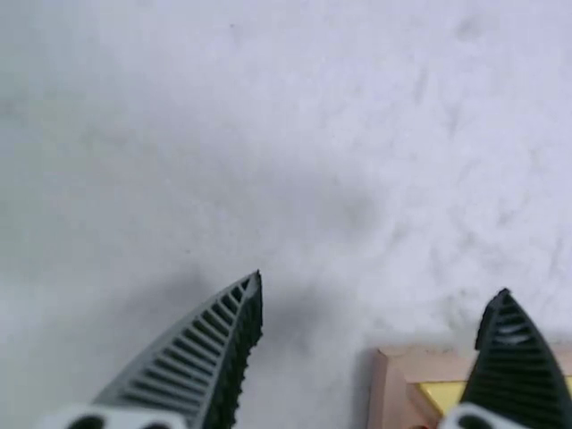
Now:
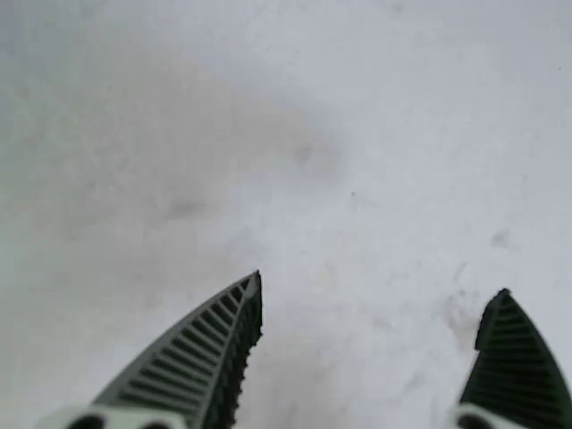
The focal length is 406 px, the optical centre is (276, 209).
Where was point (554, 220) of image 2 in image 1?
out of view
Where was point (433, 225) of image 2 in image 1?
[366, 33]
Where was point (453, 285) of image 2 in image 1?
[421, 103]
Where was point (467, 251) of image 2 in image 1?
[429, 53]
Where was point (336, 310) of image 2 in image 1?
[267, 178]
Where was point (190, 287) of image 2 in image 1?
[65, 202]
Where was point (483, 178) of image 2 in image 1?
out of view
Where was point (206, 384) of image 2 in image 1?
on the gripper
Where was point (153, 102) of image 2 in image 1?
out of view
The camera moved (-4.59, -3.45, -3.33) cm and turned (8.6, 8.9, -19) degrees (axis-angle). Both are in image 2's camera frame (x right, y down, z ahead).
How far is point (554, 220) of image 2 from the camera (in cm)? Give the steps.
In image 1: out of view, so can't triangulate
Estimated depth: about 20.6 cm
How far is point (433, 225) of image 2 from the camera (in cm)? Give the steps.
In image 1: (366, 33)
Lens distortion: small
With the camera's turn undone = (366, 33) rotated by (-8.6, -8.9, 19) degrees = (338, 130)
Parallax in x = 338 - 433 = -95 px
Pixels from centre = 338 - 276 = 62 px
Depth = (focal length * move right - pixels from centre * move ahead) / parallax = (406 * (-4.59) - 62 * (-3.33)) / (-95) = (-1863.54 - (-206.46)) / (-95) = -1657.08 / (-95) = 17.4 cm
